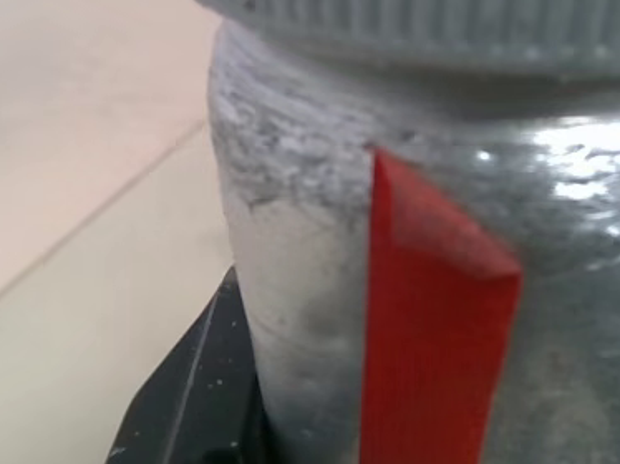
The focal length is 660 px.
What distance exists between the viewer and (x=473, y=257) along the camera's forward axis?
5.2cm

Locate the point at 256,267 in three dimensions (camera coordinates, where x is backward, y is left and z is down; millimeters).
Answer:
(-57, 4, 3)

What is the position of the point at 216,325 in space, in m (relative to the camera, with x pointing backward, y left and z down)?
(-0.073, 0.010, 0.010)

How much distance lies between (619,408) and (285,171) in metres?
0.04

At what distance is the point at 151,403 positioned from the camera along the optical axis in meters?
0.07

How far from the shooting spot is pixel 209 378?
0.07m

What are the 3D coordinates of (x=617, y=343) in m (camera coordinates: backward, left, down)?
(-0.051, -0.025, 0.009)

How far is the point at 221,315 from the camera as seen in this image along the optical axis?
7.4 cm

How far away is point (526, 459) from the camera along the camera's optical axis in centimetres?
5.5

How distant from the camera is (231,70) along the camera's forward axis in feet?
0.19

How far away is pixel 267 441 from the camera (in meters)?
0.06

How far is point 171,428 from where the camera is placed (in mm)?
62

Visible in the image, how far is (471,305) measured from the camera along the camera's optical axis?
5.3 cm
